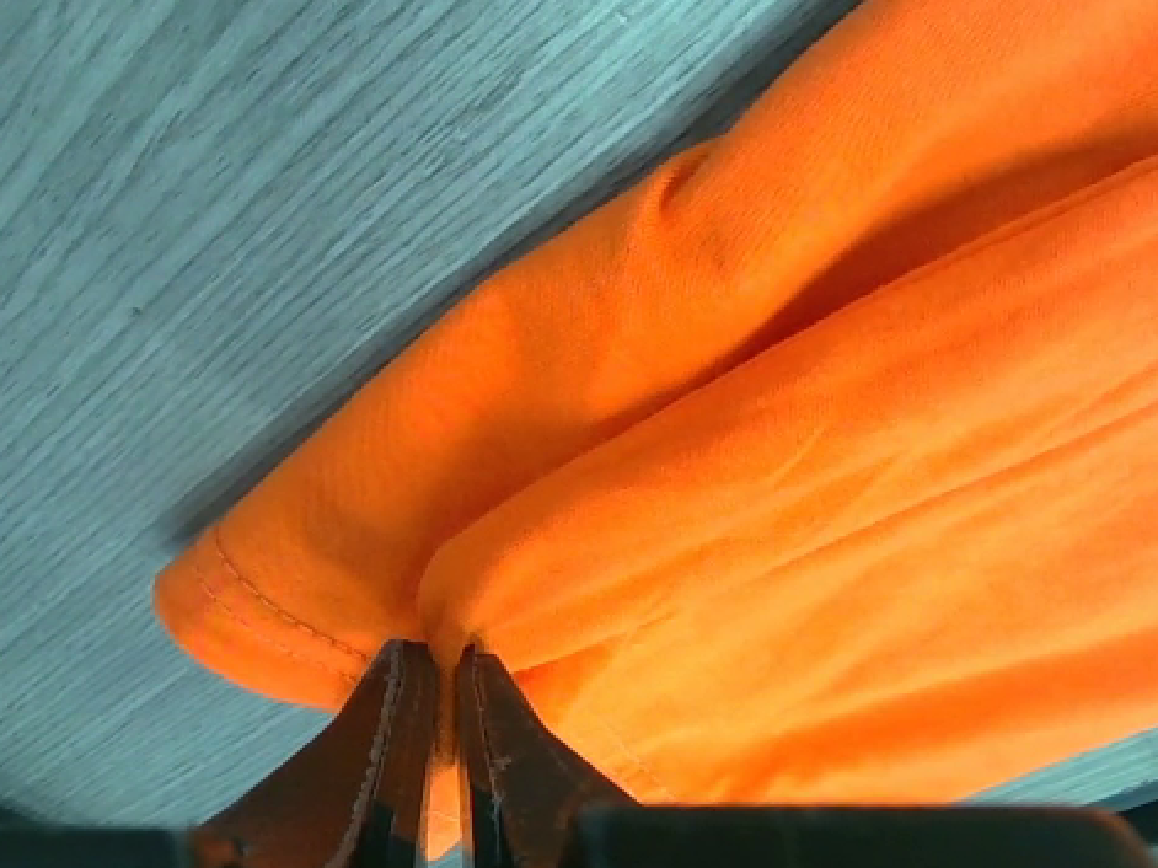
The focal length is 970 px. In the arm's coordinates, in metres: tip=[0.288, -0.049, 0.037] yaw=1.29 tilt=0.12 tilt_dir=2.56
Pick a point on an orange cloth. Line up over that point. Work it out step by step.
Orange cloth: at (822, 475)
Spot straight below the gripper: (438, 596)
Offset right in the image ≈ 0.054 m
Offset up in the image ≈ 0.029 m
Image right, in the arm's axes = (cos(yaw), sin(yaw)) = (cos(1.29), sin(1.29)) = (0.277, 0.961)
Image up, in the arm's axes = (-sin(yaw), cos(yaw)) = (-0.961, 0.277)
Move = offset right · image right + offset up · image up = 0.054 · (0.277, 0.961) + 0.029 · (-0.961, 0.277) = (-0.013, 0.060) m
New position = tip + move = (0.288, -0.049) + (-0.013, 0.060) = (0.275, 0.011) m
Length of the move = √((-0.013)² + 0.060²) = 0.061 m
Lined up to begin with (within 0.02 m)? 0.061 ≥ 0.02, so no
